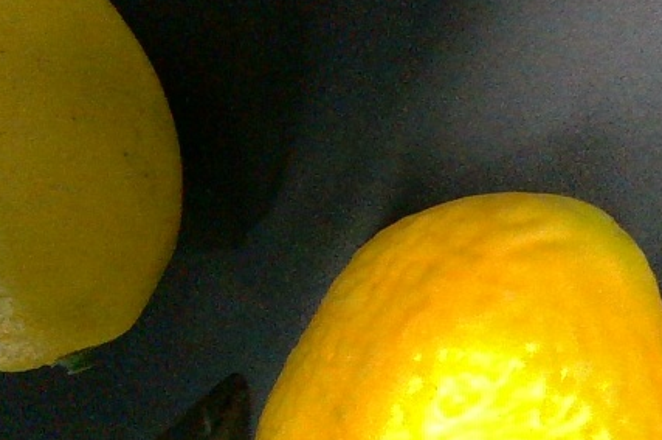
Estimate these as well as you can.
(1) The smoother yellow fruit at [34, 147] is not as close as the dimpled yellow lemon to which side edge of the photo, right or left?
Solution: Right.
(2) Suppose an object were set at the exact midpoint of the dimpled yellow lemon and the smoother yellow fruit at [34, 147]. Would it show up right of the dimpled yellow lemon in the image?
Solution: No.
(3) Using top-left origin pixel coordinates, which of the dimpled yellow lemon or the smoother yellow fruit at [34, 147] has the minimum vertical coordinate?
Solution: The smoother yellow fruit.
